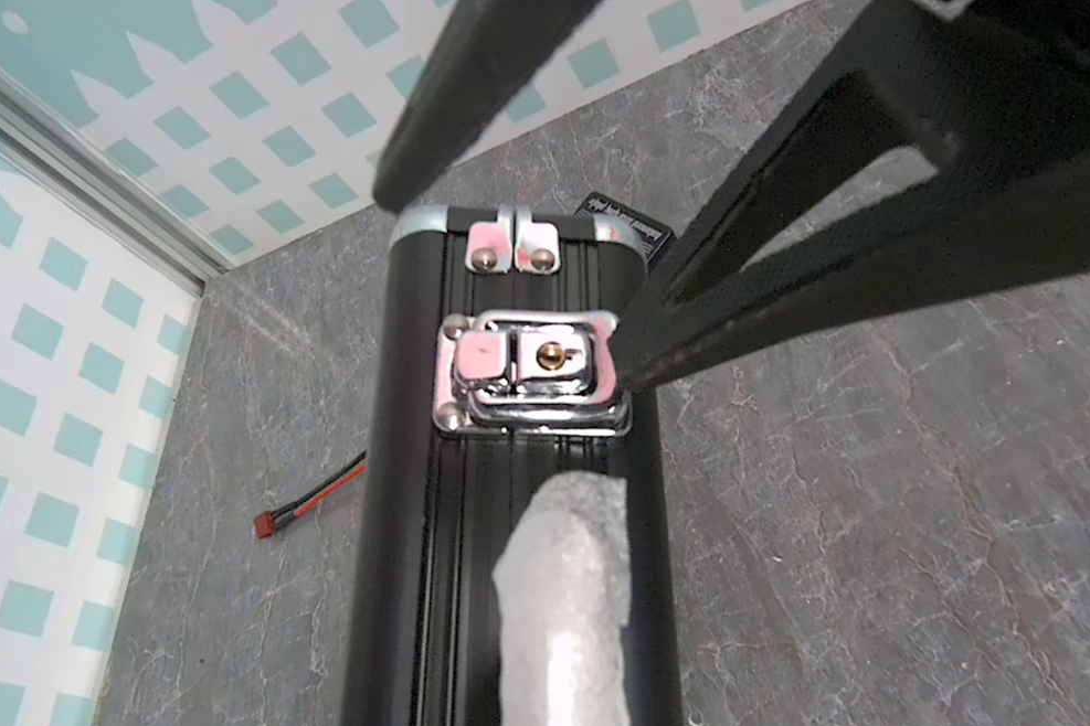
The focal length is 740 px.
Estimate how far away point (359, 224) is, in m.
0.57
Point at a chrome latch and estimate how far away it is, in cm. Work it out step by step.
Position in the image: (526, 372)
Endpoints: (530, 432), (532, 312)
Apparent size = √((532 - 530)² + (432 - 312)²) = 120 px
Real size ≈ 2.5 cm
Depth = focal length · real size / apparent size = 740 · 2.5 / 120 = 15.4 cm
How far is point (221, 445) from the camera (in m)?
0.53
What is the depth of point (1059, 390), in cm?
29.3
